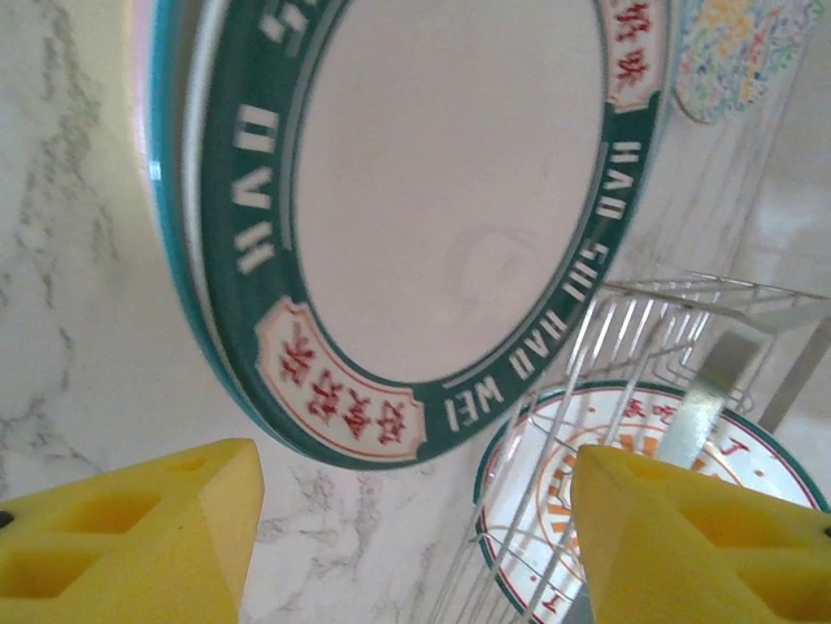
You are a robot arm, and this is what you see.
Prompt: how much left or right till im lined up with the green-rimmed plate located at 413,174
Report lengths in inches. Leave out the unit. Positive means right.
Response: -0.1

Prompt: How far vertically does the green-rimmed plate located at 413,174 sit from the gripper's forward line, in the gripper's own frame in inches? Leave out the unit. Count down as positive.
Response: -1.4

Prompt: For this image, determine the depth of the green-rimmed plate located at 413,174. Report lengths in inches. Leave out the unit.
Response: 5.4

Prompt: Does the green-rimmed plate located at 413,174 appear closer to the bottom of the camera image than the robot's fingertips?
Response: no

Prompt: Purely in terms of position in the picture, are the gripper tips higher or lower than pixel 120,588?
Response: higher

